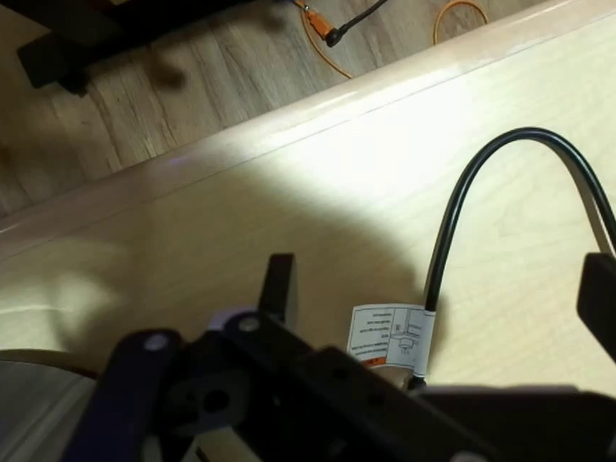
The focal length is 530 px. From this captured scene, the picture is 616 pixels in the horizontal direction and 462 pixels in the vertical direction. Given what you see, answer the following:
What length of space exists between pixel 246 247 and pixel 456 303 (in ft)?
0.492

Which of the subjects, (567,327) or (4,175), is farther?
(4,175)

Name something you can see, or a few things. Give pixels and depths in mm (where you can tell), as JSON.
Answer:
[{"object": "cable", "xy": [530, 135]}, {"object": "white tag", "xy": [387, 333], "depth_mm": 358}]

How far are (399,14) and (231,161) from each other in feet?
2.828

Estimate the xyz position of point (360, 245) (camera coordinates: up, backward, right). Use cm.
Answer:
(-1.0, -35.5, 3.6)

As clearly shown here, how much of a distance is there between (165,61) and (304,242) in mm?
868

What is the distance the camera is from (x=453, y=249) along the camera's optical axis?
35.5cm

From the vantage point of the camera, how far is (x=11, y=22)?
3.588 ft

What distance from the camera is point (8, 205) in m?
1.137

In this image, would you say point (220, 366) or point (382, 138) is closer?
point (220, 366)

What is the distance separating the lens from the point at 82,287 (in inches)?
14.18

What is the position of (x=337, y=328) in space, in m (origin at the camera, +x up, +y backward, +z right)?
(-0.067, -0.363, 0.020)

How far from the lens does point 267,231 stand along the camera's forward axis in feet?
1.164

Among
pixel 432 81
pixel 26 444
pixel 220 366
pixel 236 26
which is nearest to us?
pixel 220 366

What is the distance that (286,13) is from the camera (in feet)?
3.533

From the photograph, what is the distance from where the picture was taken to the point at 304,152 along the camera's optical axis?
348 millimetres

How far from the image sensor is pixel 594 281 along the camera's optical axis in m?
0.148

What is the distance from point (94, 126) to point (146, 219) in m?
0.853
